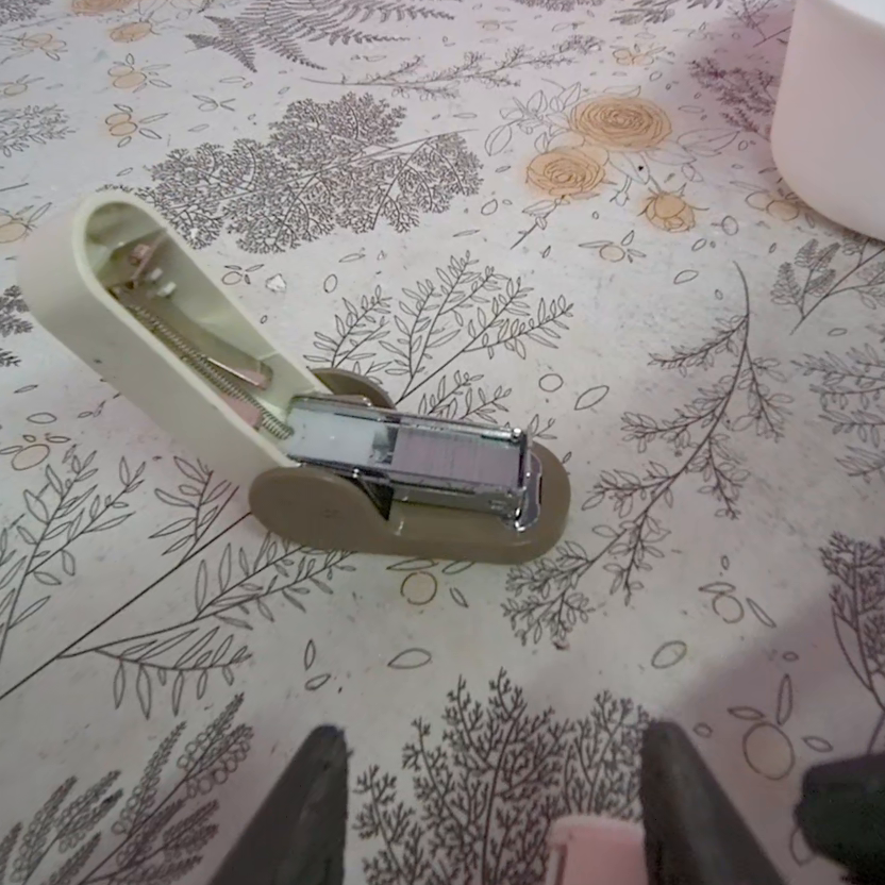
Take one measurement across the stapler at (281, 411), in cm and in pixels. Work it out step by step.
Actual size: about 10.6 cm
Edges: (20, 254), (526, 559)
Size in the image = sqrt((526 - 20)^2 + (559 - 254)^2) = 591 px
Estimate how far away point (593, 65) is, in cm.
30.8
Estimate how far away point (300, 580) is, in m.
0.15
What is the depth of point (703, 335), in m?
0.20
